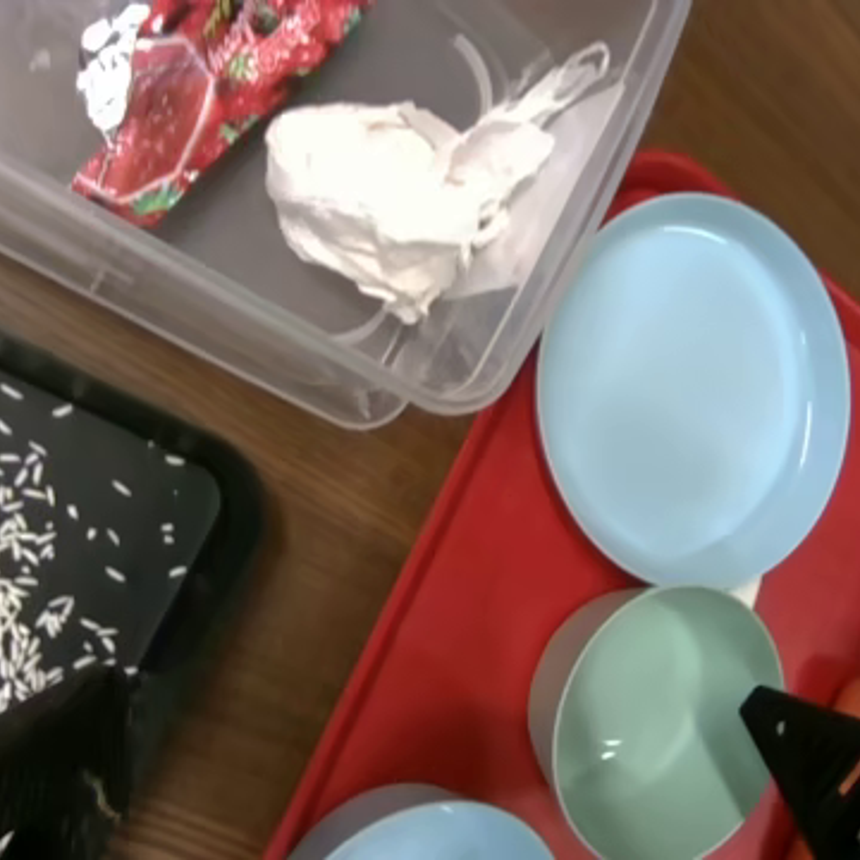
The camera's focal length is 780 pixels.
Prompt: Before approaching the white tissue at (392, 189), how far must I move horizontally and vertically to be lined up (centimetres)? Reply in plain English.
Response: Depth aside, aligning with the white tissue at (392, 189) needs a move of 4.0 cm left and 3.1 cm up.

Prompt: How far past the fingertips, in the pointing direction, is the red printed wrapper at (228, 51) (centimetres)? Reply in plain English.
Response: The fingertips would come level with the red printed wrapper at (228, 51) after a forward move of 23.2 cm.

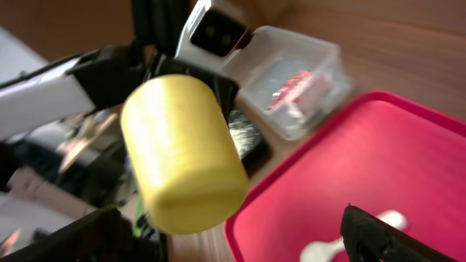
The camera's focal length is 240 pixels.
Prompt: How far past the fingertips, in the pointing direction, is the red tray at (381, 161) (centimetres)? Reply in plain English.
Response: The fingertips would come level with the red tray at (381, 161) after a forward move of 25.1 cm.

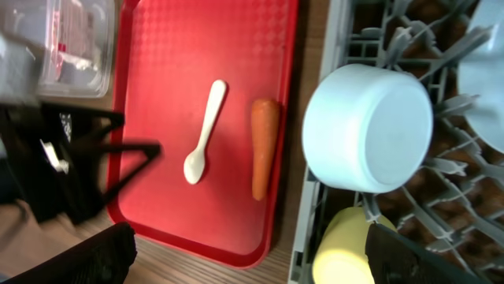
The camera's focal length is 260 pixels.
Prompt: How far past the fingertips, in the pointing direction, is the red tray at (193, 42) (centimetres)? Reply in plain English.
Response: The fingertips would come level with the red tray at (193, 42) after a forward move of 34.1 cm.

